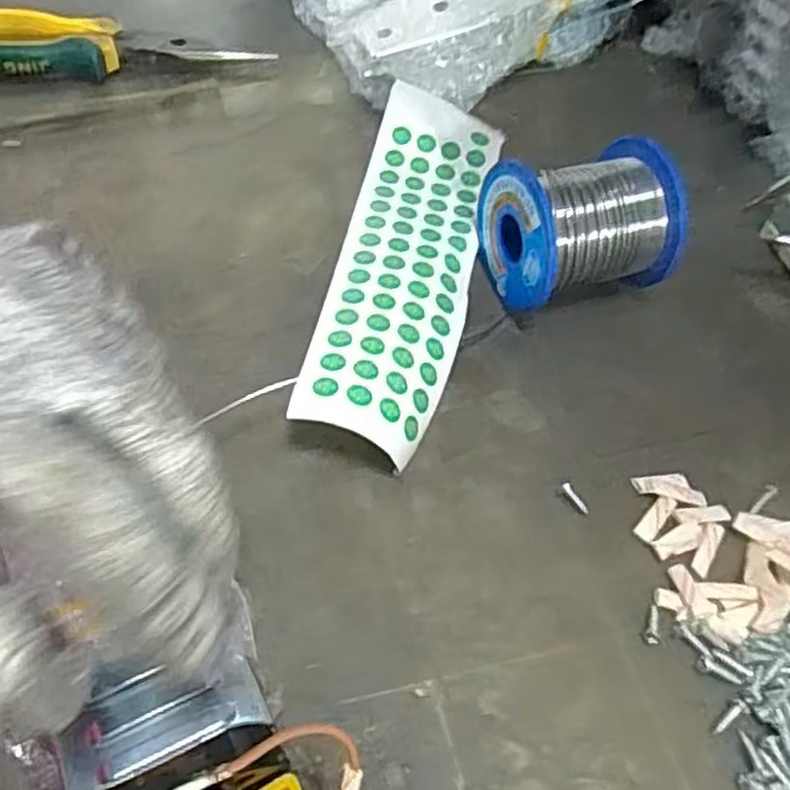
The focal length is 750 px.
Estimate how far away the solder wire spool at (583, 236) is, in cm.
32.4
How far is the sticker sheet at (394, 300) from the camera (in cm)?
33.6
